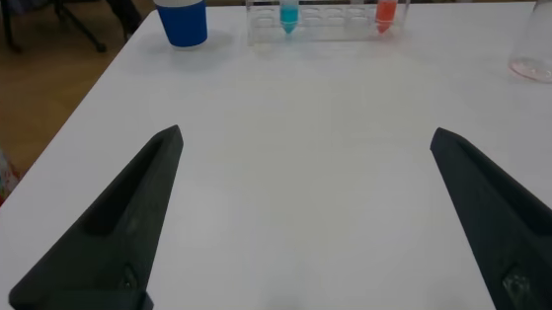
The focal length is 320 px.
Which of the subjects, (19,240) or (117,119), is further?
(117,119)

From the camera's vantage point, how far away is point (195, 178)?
0.997 feet

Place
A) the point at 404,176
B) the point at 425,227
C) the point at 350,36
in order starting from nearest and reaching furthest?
the point at 425,227 → the point at 404,176 → the point at 350,36

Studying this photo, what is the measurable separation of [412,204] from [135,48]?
1.492 ft

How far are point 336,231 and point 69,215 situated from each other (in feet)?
0.749

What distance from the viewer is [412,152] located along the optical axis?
0.322 m

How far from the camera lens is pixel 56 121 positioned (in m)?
1.562

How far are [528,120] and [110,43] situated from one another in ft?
7.867

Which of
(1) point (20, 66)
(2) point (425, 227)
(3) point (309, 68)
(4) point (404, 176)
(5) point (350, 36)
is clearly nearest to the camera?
(2) point (425, 227)

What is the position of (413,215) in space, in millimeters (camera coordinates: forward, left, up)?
(268, -117, -52)

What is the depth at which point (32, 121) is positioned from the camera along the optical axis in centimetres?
156.8

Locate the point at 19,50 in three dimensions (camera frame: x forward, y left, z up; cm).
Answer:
(211.3, 170.1, 69.0)

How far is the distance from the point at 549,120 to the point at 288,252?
0.338m

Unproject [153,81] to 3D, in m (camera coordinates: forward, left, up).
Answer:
(0.427, 0.164, 0.098)

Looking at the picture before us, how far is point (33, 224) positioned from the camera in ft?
0.893

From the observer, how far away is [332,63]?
1.477ft

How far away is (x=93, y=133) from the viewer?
0.354 meters

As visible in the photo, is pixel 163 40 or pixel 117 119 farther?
pixel 163 40

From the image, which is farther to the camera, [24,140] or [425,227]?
[24,140]

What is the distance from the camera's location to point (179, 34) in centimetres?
46.9

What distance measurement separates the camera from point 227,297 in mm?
225

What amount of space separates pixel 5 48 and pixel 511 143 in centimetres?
283.3

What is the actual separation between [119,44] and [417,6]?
6.816 feet
